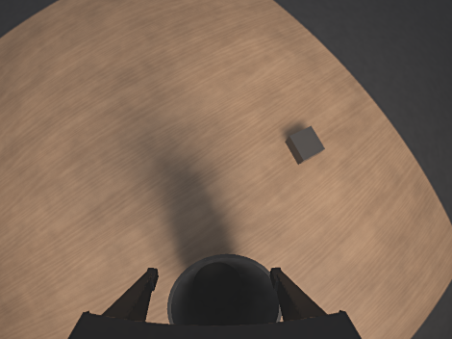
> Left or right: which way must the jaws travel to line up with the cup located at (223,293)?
Hmm, right.
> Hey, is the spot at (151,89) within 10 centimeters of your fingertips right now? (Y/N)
N
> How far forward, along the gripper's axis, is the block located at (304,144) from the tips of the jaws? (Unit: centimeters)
Roughly 16.6 centimeters ahead of the tips.
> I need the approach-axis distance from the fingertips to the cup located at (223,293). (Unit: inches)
3.5 inches along the approach axis.
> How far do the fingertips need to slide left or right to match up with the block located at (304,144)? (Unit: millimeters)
It's 115 millimeters right.
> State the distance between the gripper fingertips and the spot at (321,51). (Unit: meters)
It measures 0.398 meters.
